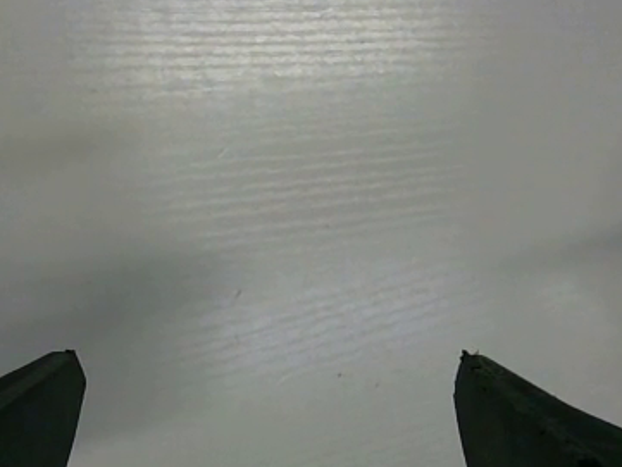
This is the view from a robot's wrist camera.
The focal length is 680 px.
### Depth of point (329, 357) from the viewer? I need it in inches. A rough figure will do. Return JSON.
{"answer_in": 10}

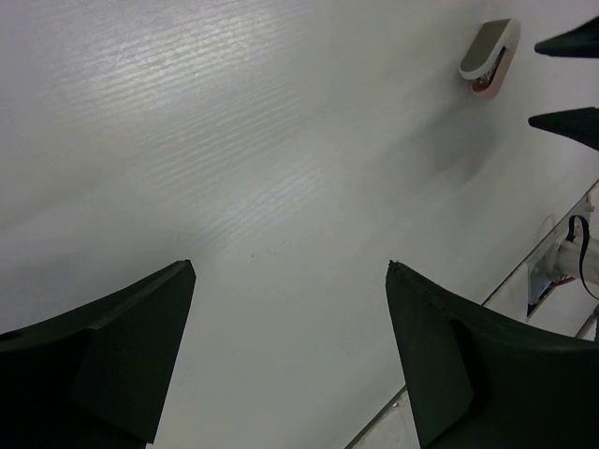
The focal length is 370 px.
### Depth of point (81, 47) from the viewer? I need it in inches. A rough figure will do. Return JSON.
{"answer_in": 7}

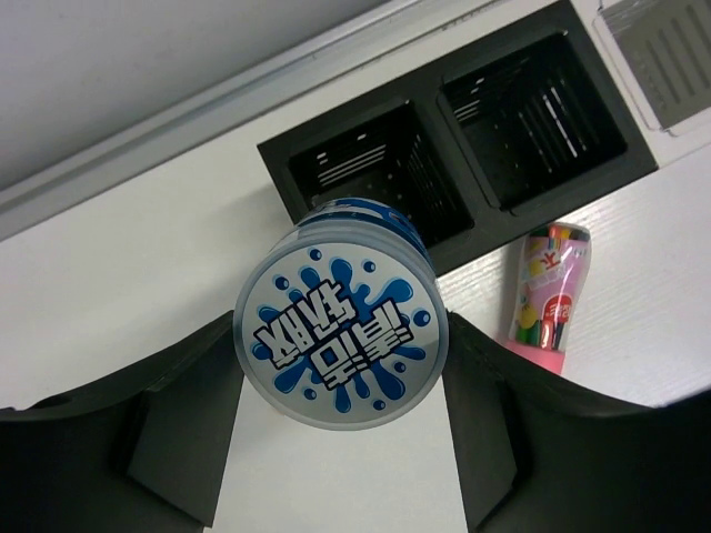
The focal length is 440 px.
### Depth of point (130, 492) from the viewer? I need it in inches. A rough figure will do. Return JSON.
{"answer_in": 3}

